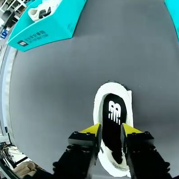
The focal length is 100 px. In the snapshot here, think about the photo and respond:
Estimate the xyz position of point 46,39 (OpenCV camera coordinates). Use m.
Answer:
(-0.187, -0.200, 0.321)

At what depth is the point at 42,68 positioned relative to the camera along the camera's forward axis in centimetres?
35.4

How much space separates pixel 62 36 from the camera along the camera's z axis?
1.003 feet

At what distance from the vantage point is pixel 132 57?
0.808ft

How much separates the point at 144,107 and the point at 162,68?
133 millimetres

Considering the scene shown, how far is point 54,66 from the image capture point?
331 mm

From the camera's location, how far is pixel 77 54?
0.997 feet

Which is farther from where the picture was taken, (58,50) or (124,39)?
(58,50)

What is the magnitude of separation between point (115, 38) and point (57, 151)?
47.3 cm

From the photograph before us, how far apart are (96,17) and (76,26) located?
3.44 inches

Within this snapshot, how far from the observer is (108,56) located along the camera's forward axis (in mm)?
269

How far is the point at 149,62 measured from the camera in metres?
0.229

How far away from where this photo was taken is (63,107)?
0.306 m

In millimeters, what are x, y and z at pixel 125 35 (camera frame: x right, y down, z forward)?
(107, -179, 256)

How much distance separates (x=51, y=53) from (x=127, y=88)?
0.316m

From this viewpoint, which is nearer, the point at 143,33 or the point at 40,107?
the point at 143,33
